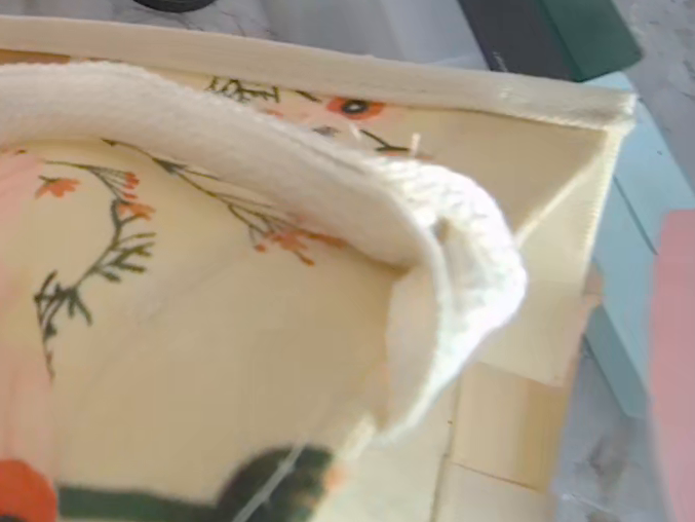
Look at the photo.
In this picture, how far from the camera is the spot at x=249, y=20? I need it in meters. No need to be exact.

0.50 m

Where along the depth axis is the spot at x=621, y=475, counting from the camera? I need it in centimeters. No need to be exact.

57 cm

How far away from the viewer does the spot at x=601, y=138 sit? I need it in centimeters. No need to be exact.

17 cm

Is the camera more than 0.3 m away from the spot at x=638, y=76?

yes

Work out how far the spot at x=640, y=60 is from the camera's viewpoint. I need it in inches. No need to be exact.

25 in

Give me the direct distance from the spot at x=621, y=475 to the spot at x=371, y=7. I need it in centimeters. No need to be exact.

34 cm

